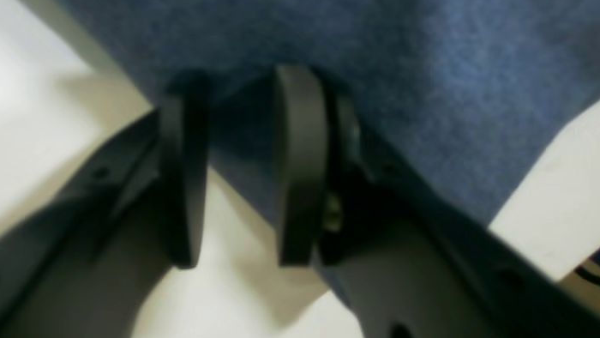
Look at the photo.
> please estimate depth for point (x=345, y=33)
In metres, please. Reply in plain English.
From the viewpoint of this photo, point (x=345, y=33) is 0.123 metres away.
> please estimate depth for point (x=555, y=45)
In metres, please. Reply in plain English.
From the viewpoint of this photo, point (x=555, y=45) is 0.145 metres away.
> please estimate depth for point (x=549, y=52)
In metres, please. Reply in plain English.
From the viewpoint of this photo, point (x=549, y=52) is 0.144 metres away.
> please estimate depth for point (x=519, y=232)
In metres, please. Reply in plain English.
From the viewpoint of this photo, point (x=519, y=232) is 0.191 metres away.
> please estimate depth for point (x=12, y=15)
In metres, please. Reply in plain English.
From the viewpoint of this photo, point (x=12, y=15) is 0.118 metres away.
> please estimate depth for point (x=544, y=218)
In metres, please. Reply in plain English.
From the viewpoint of this photo, point (x=544, y=218) is 0.191 metres away.
